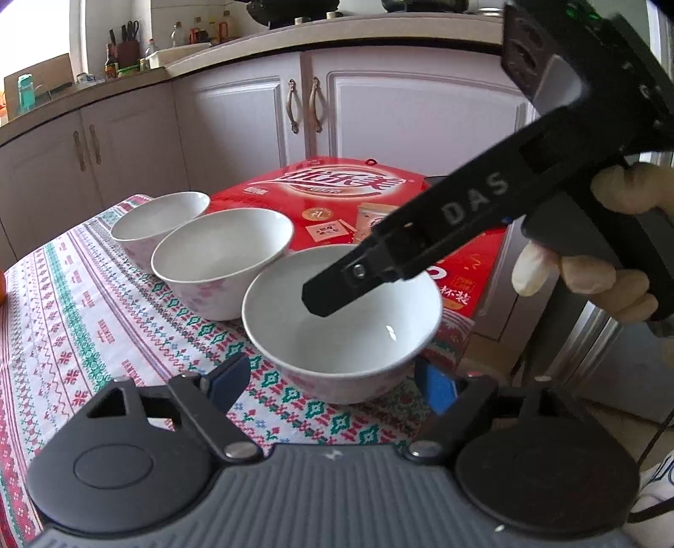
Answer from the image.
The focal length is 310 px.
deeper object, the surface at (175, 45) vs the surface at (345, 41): The surface at (175, 45).
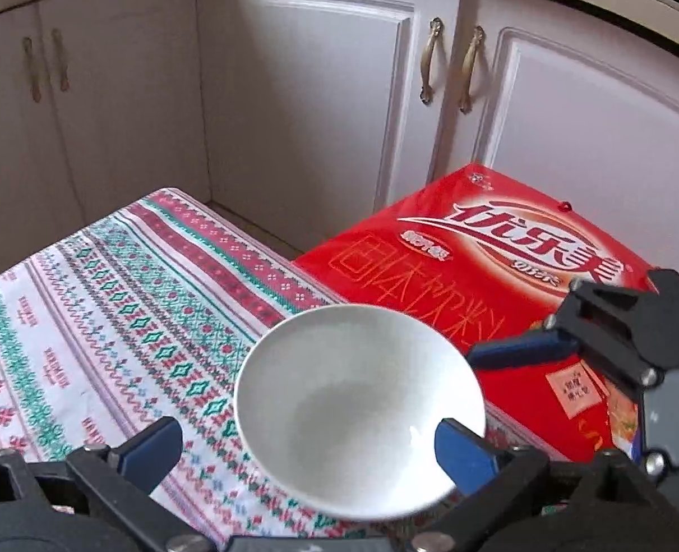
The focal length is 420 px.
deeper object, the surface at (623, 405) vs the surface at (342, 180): The surface at (342, 180).
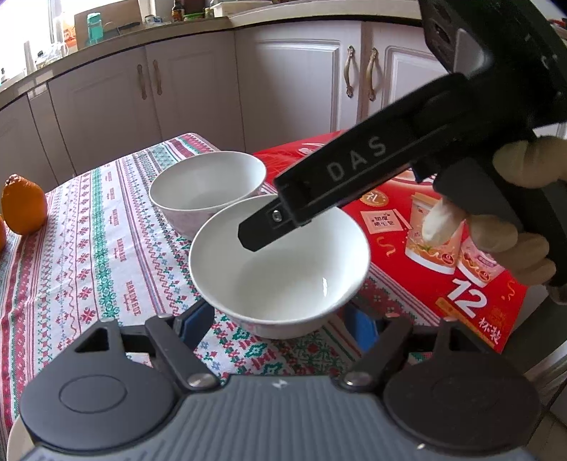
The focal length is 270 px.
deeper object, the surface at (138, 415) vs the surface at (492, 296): The surface at (492, 296).
